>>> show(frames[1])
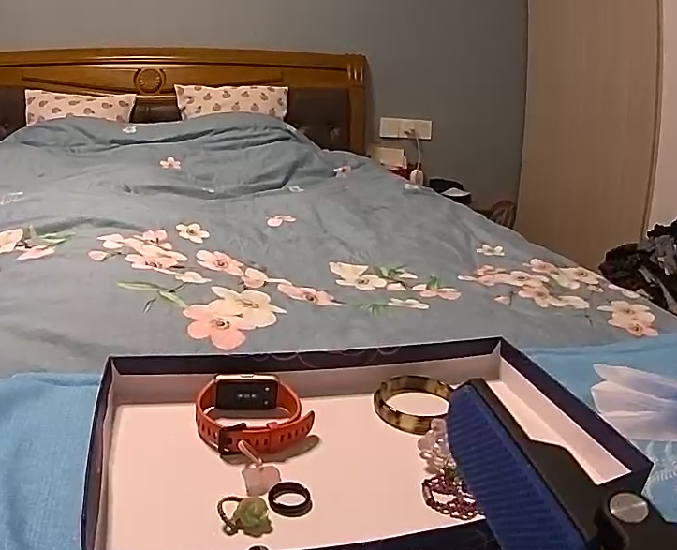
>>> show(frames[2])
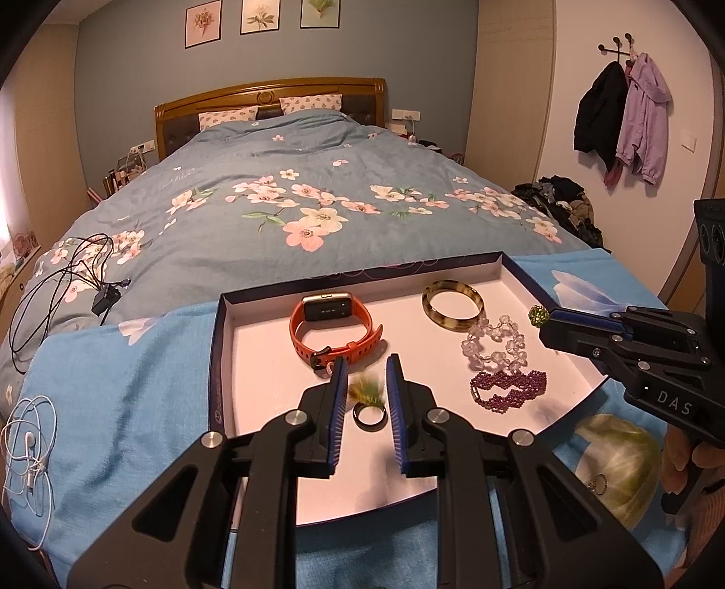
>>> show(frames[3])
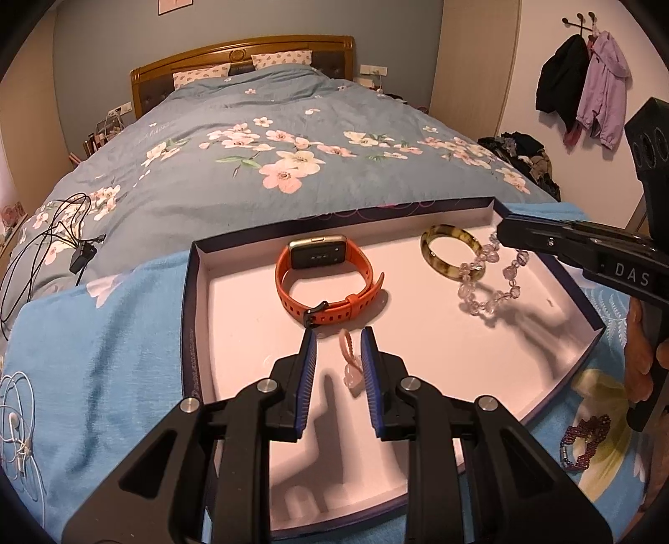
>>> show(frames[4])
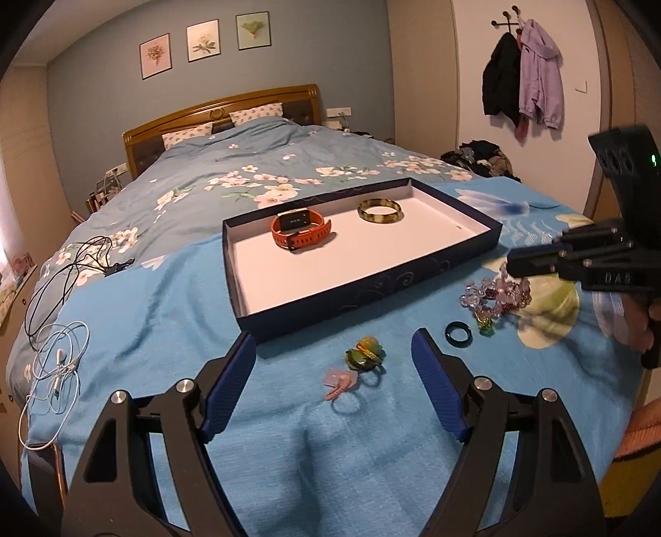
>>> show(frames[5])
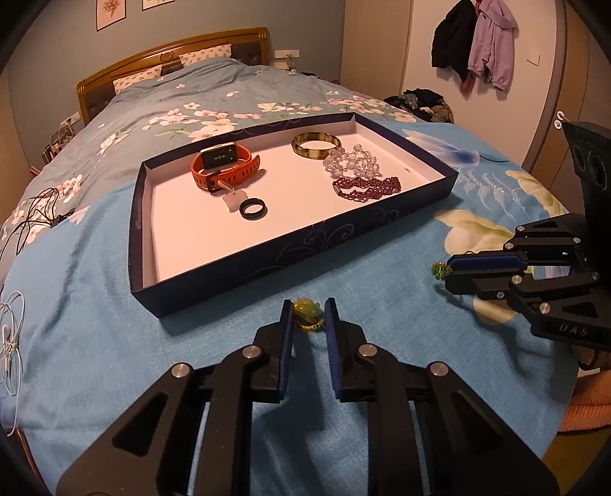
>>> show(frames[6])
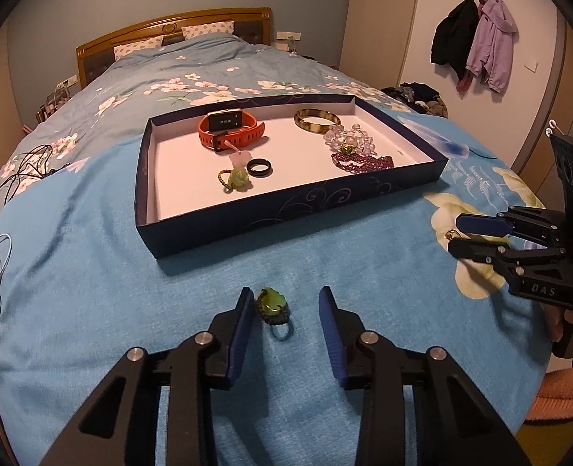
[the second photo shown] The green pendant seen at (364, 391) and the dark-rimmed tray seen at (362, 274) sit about 0.11 metres from each other.
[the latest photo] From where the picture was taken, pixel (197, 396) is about 0.05 metres away.
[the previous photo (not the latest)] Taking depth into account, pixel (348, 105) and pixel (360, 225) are 0.75 metres apart.
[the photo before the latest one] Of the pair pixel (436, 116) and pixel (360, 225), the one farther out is pixel (436, 116).
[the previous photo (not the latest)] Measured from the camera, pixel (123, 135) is 0.48 metres away.
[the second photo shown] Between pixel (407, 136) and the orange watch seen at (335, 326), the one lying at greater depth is pixel (407, 136).
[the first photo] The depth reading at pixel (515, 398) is 0.42 metres.
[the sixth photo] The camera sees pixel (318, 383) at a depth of 0.10 metres.
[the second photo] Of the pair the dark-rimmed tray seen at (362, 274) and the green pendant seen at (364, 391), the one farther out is the dark-rimmed tray.
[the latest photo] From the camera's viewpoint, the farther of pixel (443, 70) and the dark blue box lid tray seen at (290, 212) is pixel (443, 70).
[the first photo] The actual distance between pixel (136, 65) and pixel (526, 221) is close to 1.95 metres.
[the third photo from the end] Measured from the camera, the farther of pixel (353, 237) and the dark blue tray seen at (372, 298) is pixel (353, 237).
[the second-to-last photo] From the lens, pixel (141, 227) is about 0.15 metres away.
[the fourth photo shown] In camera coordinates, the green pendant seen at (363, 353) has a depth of 0.16 metres.
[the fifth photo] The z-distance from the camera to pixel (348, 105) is 0.73 metres.
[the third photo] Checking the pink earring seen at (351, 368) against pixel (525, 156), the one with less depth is the pink earring seen at (351, 368).
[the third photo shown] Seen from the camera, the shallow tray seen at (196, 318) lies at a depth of 0.14 metres.
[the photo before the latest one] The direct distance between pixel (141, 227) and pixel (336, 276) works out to 0.15 metres.
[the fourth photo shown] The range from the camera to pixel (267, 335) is 0.18 metres.
